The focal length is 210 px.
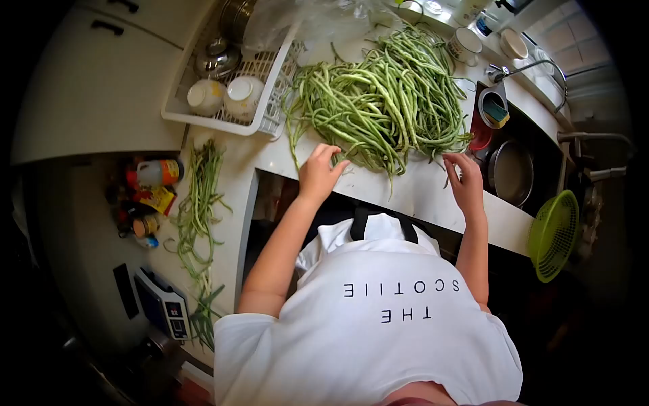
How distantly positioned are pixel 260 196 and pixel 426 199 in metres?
0.786

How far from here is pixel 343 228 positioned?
0.457 metres

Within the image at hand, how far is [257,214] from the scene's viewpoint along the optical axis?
1.035 m

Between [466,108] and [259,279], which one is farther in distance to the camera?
[466,108]

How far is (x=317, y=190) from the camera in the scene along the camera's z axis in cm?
40.4

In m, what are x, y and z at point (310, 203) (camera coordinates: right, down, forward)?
(-0.029, 0.009, 0.400)

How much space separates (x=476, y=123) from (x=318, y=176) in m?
0.722

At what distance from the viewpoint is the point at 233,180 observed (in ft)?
1.880

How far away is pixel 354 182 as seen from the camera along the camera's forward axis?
0.528m

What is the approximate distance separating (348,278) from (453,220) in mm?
447

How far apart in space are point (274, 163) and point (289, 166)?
4.5 cm

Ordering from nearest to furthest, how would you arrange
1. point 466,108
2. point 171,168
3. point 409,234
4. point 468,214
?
point 468,214 < point 409,234 < point 466,108 < point 171,168

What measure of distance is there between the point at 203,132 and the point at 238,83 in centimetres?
26.3

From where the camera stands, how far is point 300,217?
39.5 centimetres

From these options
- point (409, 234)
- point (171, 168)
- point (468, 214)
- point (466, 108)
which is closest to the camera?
point (468, 214)

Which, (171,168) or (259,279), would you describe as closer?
(259,279)

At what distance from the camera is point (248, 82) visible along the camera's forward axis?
0.395m

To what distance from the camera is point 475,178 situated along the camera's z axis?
12.49 inches

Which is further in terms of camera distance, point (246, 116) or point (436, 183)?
point (436, 183)

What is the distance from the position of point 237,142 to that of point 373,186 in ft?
1.327

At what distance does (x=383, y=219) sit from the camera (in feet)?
1.446

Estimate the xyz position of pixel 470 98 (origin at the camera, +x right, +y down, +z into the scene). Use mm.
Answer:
(423, -295, 442)

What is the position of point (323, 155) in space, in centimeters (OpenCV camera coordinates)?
(-0.4, -8.7, 41.0)
